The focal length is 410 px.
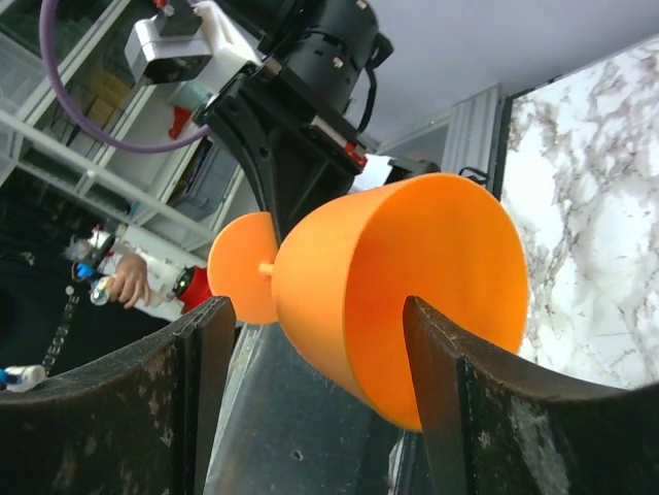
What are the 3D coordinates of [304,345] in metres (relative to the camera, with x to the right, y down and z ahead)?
(-0.010, 0.034, 0.145)

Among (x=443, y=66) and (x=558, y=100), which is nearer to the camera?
(x=558, y=100)

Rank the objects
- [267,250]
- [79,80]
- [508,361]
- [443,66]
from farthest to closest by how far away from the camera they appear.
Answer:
[79,80] > [443,66] > [267,250] > [508,361]

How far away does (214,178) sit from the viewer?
85.65 inches

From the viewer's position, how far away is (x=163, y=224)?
2.249 m

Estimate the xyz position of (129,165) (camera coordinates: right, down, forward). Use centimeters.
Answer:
(-105.3, -43.9, 207.5)

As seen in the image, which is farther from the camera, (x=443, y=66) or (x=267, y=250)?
(x=443, y=66)

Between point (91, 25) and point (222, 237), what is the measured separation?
7.467 ft

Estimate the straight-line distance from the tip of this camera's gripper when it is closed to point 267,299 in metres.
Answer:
0.124

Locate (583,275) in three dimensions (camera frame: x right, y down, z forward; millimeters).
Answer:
(271, 27, 432)

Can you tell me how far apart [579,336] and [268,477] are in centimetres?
50.8

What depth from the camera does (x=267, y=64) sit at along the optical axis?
234mm

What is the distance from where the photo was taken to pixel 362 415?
22.14 inches

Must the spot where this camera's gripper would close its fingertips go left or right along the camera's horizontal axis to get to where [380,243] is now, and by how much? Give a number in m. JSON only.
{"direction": "right", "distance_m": 0.025}

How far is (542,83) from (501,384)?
28.86 inches

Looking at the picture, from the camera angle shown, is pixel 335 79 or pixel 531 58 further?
pixel 531 58

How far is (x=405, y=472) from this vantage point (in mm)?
473

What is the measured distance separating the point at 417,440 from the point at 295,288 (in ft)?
1.363

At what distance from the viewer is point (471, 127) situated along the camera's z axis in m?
0.690

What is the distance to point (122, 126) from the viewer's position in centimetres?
190.6

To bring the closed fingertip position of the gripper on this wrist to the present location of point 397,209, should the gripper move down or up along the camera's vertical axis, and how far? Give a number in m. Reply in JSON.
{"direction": "up", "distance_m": 0.035}

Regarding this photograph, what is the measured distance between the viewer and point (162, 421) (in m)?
0.086

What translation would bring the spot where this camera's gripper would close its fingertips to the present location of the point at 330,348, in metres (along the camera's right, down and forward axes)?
(0.005, 0.010, -0.027)

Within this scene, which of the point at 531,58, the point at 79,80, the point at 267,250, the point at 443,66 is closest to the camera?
the point at 267,250

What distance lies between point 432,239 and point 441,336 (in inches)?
2.78

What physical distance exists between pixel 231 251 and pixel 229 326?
0.126m

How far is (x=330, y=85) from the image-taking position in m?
0.273
